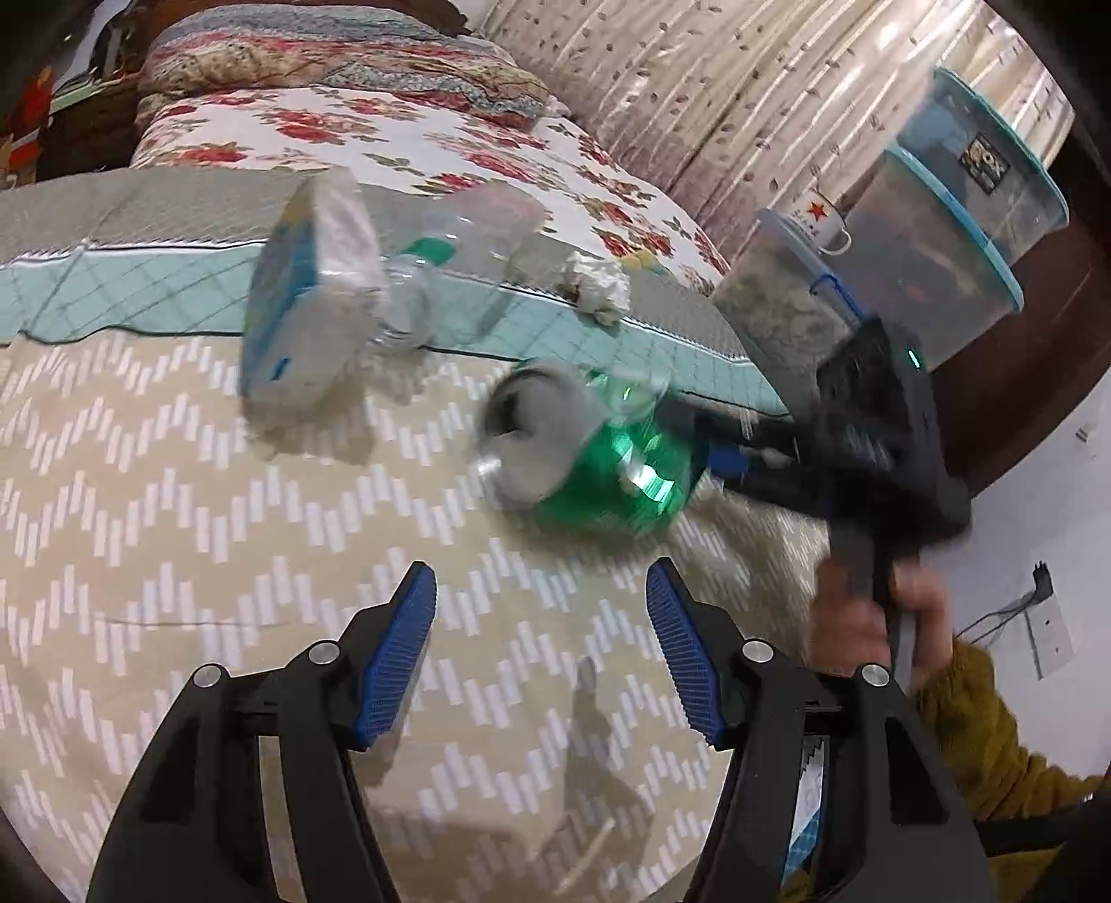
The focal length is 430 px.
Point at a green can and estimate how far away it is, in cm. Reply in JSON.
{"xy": [573, 446], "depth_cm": 16.1}
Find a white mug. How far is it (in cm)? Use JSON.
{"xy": [816, 214], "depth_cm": 50.0}
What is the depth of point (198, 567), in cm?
9.9
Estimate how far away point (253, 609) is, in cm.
10.4
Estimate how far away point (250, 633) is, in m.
0.099
